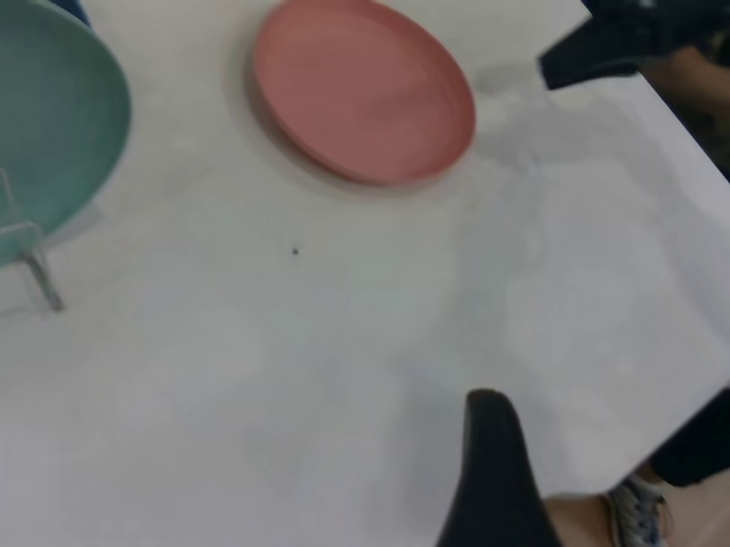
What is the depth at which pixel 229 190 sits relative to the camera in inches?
19.90

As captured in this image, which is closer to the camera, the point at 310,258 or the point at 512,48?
the point at 310,258

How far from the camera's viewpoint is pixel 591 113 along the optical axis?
29.01 inches

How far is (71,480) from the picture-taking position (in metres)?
0.378

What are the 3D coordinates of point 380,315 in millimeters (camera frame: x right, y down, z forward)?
(6, 24, 506)

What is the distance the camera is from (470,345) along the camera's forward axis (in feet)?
1.724

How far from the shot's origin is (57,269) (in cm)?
42.8

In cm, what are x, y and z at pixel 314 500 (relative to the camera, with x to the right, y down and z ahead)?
(-3.5, 13.2, 42.2)

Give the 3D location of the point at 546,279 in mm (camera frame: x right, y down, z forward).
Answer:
(147, -2, 592)

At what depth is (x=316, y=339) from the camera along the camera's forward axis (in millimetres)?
476

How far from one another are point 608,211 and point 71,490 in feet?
1.697

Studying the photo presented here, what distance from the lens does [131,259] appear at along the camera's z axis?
45.0cm

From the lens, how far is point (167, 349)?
43.1 cm

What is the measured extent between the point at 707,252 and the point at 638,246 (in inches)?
3.69

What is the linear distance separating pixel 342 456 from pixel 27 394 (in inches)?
7.31

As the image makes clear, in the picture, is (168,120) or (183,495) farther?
(168,120)

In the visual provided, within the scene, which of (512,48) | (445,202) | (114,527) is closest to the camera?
(114,527)

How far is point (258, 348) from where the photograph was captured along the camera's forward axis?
45.5 centimetres

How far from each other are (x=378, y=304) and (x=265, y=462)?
0.144 m

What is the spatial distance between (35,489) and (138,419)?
6.2cm

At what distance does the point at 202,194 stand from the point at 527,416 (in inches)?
11.21

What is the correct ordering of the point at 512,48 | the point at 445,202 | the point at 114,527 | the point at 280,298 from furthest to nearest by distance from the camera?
the point at 512,48 → the point at 445,202 → the point at 280,298 → the point at 114,527

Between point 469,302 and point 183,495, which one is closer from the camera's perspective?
point 183,495
